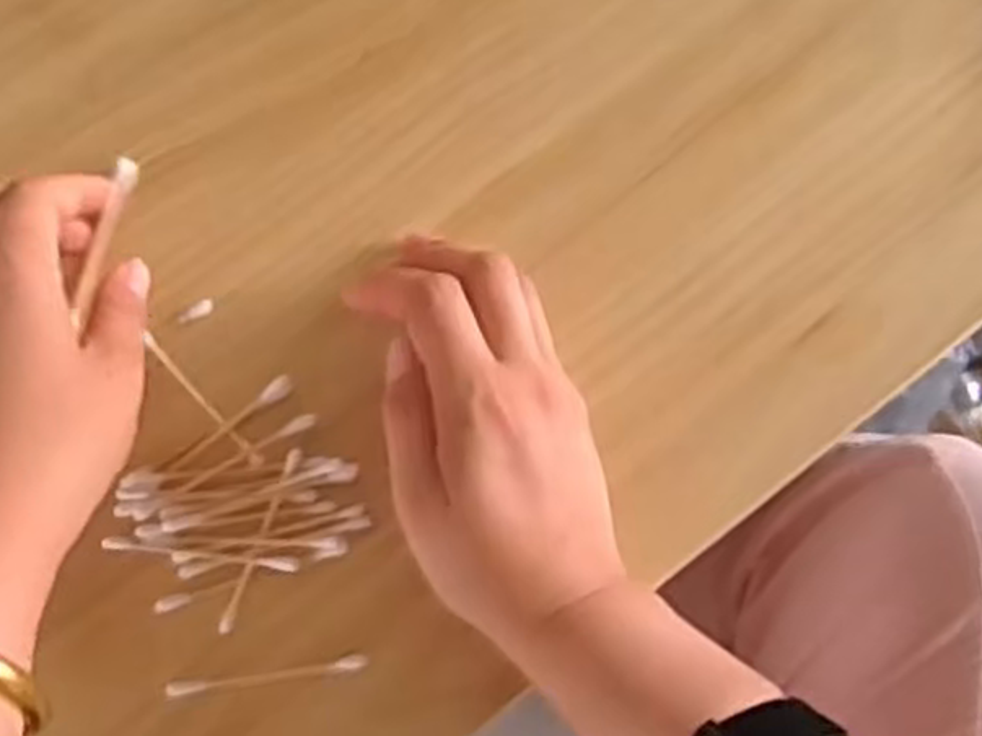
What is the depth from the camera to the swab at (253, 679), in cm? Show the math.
Edge pixels: (163, 693), (368, 663)
Actual span across the line of sight ≈ 7.6 cm
Span in pixels = √((368 - 163)² + (693 - 663)²) = 207 px
Focal length ≈ 1210 px
Depth = focal length × actual span / span in pixels = 1210 × 7.6 / 207 = 44.4 cm
